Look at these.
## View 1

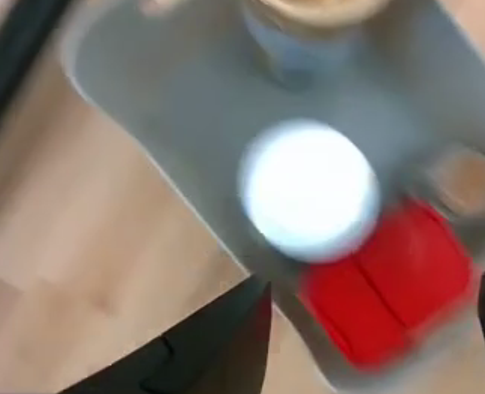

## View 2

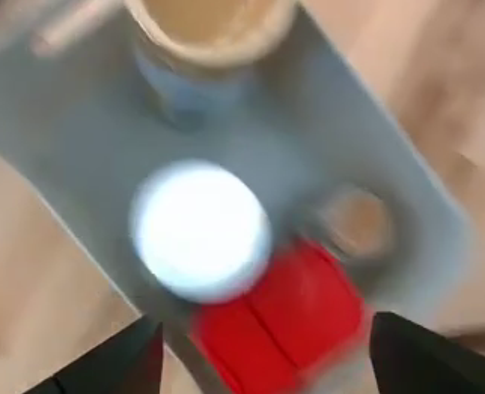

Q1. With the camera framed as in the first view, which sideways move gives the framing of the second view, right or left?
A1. right

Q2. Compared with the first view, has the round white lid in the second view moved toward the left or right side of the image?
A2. left

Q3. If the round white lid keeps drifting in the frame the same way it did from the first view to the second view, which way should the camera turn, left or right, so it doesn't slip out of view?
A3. left

